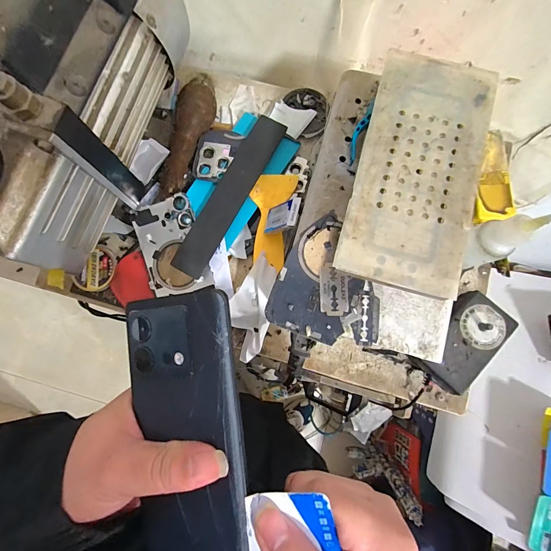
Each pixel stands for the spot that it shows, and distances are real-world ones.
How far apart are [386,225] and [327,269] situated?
63 mm

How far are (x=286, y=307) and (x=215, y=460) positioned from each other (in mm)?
121

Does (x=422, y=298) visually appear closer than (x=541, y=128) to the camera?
Yes

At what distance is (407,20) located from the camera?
32.0 centimetres

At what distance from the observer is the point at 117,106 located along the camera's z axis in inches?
10.01

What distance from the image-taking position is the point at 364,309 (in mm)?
244

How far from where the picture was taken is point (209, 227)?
316 millimetres

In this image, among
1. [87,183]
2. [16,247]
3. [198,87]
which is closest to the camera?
[16,247]

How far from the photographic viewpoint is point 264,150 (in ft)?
1.065

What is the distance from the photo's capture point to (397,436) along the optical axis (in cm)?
106.5

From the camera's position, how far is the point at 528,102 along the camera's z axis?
1.193 feet

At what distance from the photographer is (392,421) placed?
1.119m

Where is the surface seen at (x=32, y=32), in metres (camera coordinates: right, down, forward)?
(-0.152, -0.152, 0.193)

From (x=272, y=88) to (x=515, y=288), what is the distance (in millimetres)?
745

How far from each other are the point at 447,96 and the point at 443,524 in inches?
41.89

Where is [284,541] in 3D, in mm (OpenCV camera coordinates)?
(4, 126, 147)

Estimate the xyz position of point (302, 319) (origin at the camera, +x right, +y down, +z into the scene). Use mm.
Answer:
(21, 35, 243)

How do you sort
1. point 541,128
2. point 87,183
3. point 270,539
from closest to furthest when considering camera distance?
point 270,539 → point 87,183 → point 541,128

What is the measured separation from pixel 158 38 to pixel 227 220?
0.543 ft

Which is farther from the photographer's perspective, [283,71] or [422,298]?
[283,71]

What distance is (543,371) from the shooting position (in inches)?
27.27

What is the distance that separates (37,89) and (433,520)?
1.144 metres
